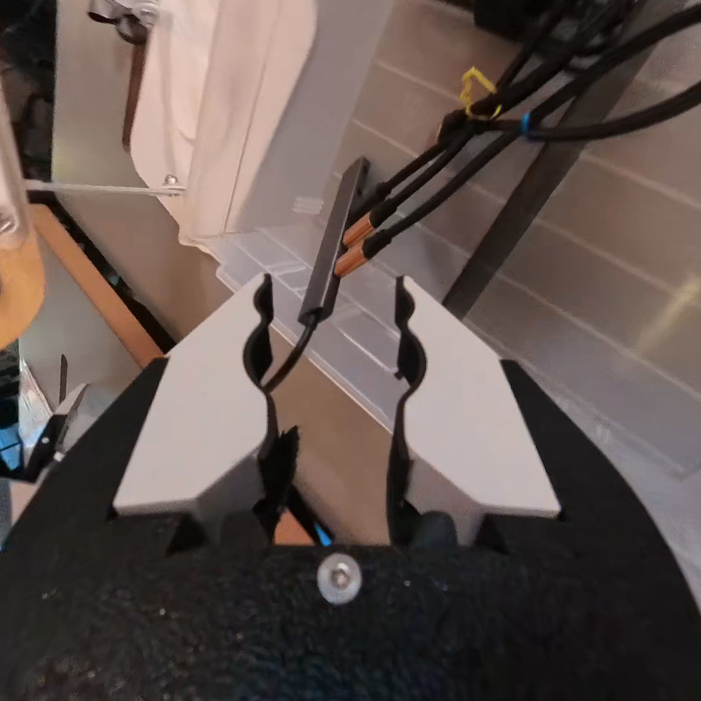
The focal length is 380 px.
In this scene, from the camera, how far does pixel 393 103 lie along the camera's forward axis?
0.217 meters

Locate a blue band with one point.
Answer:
(526,125)

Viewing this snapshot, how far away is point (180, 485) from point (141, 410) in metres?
0.022

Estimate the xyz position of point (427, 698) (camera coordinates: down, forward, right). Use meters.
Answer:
(0.037, 0.045, 0.008)

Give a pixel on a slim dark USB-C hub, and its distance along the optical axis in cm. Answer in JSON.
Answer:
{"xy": [335, 241], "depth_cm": 19.0}

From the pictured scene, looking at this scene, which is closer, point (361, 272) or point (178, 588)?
point (178, 588)

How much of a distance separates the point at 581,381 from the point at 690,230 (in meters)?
0.085

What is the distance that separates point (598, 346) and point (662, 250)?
5.3 centimetres

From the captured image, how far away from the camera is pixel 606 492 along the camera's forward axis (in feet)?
0.226

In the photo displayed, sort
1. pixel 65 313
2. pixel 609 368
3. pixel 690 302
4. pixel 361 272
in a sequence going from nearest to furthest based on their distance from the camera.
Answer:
pixel 690 302, pixel 609 368, pixel 361 272, pixel 65 313

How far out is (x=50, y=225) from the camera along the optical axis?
0.469 meters

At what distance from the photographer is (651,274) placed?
0.589ft

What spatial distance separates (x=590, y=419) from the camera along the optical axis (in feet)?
0.708

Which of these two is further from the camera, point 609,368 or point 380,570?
point 609,368

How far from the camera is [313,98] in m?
0.244

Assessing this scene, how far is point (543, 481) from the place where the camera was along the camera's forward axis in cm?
7.0

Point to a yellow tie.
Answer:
(476, 95)

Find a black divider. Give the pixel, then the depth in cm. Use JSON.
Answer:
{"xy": [542, 158], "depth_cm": 18.0}

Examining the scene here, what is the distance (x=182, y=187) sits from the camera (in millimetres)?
316

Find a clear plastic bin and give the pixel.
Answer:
(615, 304)

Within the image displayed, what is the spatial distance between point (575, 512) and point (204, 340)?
0.085 m

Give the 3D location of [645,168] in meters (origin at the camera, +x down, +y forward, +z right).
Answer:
(-0.083, 0.167, 0.131)
